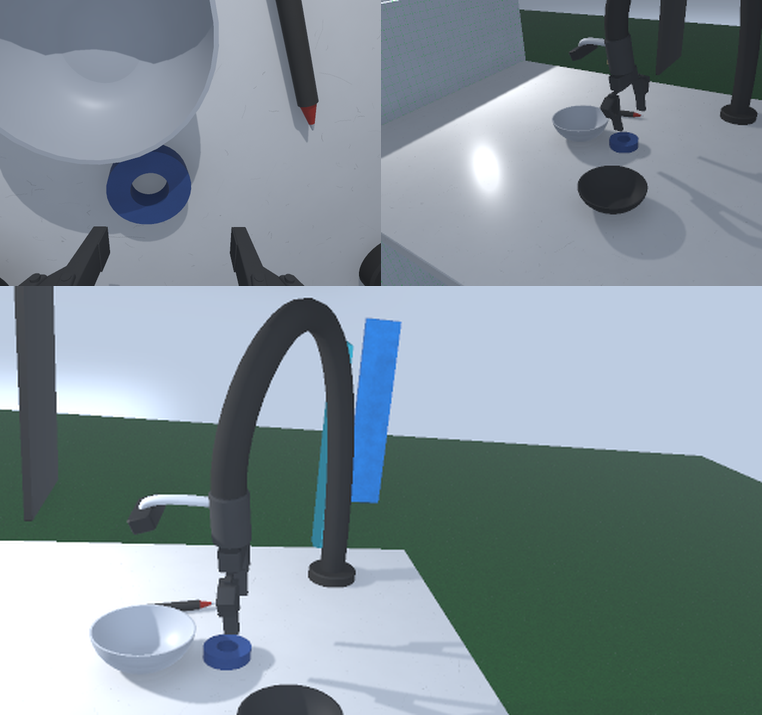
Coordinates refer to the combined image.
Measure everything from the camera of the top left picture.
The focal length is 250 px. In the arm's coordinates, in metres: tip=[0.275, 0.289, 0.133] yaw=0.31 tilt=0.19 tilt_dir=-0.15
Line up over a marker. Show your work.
Marker: pixel (299, 56)
Where the gripper would land: (162, 186)
Error right in the picture ≈ 0.106 m
Error up in the picture ≈ 0.113 m
Picture right, in the arm's axes = (cos(yaw), sin(yaw)) = (cos(0.31), sin(0.31)) = (0.952, 0.305)
Picture up, in the arm's axes = (-sin(yaw), cos(yaw)) = (-0.305, 0.952)
Move = error right × picture right + error up × picture up = 0.106 × (0.952, 0.305) + 0.113 × (-0.305, 0.952) = (0.066, 0.140) m
Target = tip + move = (0.275, 0.289) + (0.066, 0.140) = (0.341, 0.429) m
Length of the move = √(0.066² + 0.140²) = 0.155 m
Lined up to begin with (within 0.02 m)? 0.155 ≥ 0.02, so no
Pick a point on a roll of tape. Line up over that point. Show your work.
Roll of tape: pixel (151, 203)
Where the gripper would land: (162, 186)
Error right in the picture ≈ -0.011 m
Error up in the picture ≈ -0.008 m
Picture right, in the arm's axes = (cos(yaw), sin(yaw)) = (cos(0.31), sin(0.31)) = (0.952, 0.305)
Picture up, in the arm's axes = (-sin(yaw), cos(yaw)) = (-0.305, 0.952)
Move = error right × picture right + error up × picture up = -0.011 × (0.952, 0.305) + (-0.008) × (-0.305, 0.952) = (-0.008, -0.011) m
Target = tip + move = (0.275, 0.289) + (-0.008, -0.011) = (0.267, 0.278) m
Length of the move = √((-0.008)² + (-0.011)²) = 0.014 m
Lined up to begin with (within 0.02 m)? 0.014 < 0.02, so yes
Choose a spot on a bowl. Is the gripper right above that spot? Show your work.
Bowl: pixel (103, 74)
Where the gripper would land: (162, 186)
Error right in the picture ≈ -0.041 m
Error up in the picture ≈ 0.100 m
Picture right, in the arm's axes = (cos(yaw), sin(yaw)) = (cos(0.31), sin(0.31)) = (0.952, 0.305)
Picture up, in the arm's axes = (-sin(yaw), cos(yaw)) = (-0.305, 0.952)
Move = error right × picture right + error up × picture up = -0.041 × (0.952, 0.305) + 0.100 × (-0.305, 0.952) = (-0.070, 0.083) m
Target = tip + move = (0.275, 0.289) + (-0.070, 0.083) = (0.205, 0.372) m
Length of the move = √((-0.070)² + 0.083²) = 0.109 m
Lined up (within 0.02 m)? 0.109 ≥ 0.02, so no
